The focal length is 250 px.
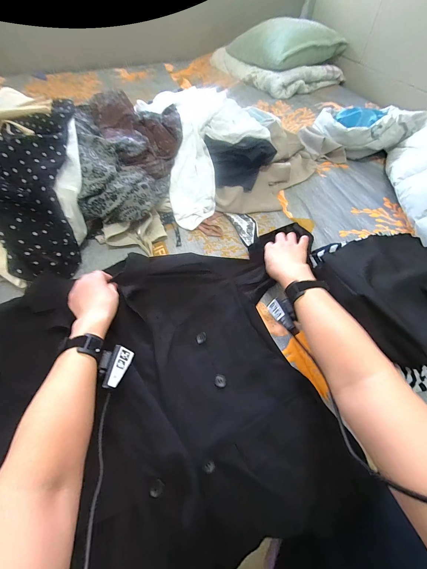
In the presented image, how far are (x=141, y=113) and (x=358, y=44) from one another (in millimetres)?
1224

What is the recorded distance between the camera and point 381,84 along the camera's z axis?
1199mm

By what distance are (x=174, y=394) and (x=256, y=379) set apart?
0.469ft

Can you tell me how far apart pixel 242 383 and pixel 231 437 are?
84 mm

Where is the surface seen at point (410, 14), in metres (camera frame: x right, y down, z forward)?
(0.778, -1.069, 1.008)

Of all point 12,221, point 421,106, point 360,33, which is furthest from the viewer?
point 360,33

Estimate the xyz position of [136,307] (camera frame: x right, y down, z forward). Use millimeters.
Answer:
(-150, 44, 496)

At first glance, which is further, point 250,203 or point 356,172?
point 356,172

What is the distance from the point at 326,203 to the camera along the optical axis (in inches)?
29.84

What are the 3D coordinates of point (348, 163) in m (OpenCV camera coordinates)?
(0.466, -0.418, 0.881)

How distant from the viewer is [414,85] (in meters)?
1.063

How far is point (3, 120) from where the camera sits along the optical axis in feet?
1.855

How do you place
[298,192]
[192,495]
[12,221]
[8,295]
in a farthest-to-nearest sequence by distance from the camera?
1. [298,192]
2. [8,295]
3. [12,221]
4. [192,495]

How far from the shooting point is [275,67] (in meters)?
1.188

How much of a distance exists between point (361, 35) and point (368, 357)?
1619mm

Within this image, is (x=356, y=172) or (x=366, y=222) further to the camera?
(x=356, y=172)

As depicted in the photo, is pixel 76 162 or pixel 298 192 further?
pixel 298 192

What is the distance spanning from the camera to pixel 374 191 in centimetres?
78.9

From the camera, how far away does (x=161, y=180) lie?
0.694 meters

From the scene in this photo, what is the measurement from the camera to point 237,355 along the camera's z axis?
0.472 metres

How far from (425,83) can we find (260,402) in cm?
140.9

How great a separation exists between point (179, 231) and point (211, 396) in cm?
41.4

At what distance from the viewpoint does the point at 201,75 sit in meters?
1.332
